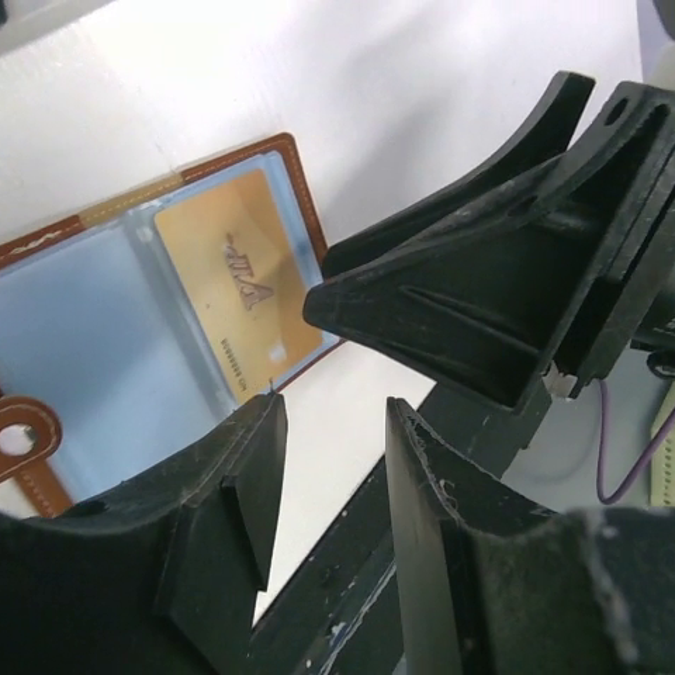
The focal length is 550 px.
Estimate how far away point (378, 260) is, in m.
0.18
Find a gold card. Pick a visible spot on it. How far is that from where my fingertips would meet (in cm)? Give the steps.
Where the fingertips would meet: at (333, 402), depth ≈ 15.0 cm
Gold card: at (224, 238), depth ≈ 22.0 cm
Ahead = object depth - fingertip depth = 22.0 - 15.0 = 7.0 cm
Right of the fingertips ≈ -4.6 cm
Down from the fingertips ≈ -5.8 cm
Distance = √(ahead² + right² + down²) = √(7.0² + (-4.6)² + (-5.8)²) = 10.2 cm
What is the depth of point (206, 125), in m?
0.21
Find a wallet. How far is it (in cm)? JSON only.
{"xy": [93, 343], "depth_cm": 18.9}
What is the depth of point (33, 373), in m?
0.18
